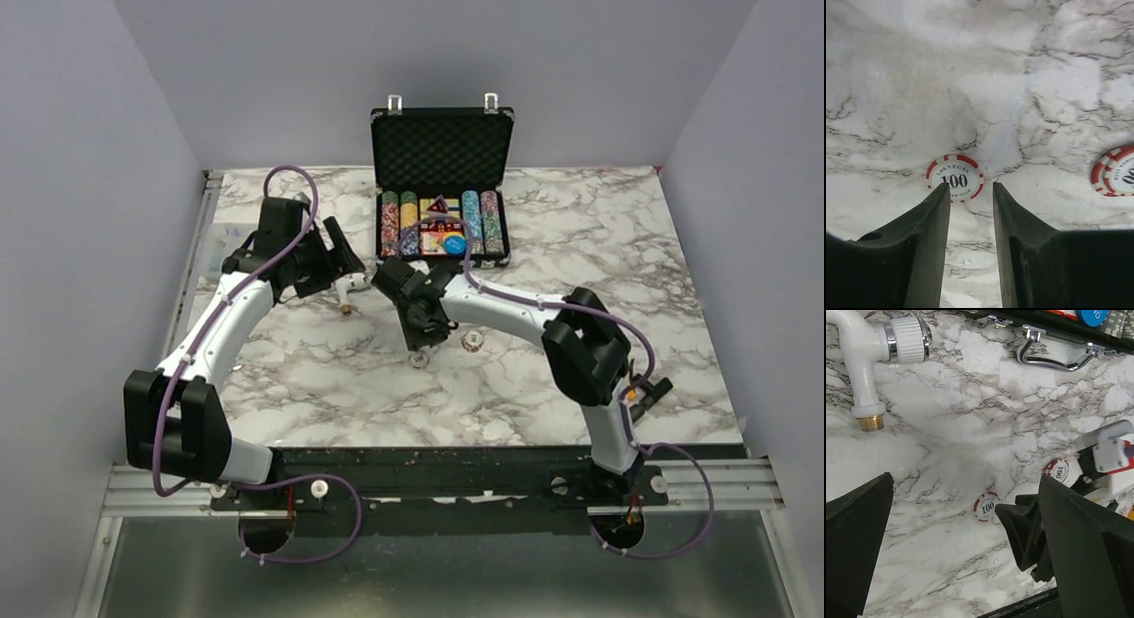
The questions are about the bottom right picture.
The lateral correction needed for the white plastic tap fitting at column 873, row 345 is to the left.
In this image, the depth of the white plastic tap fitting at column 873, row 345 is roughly two hundred twenty-seven millimetres.
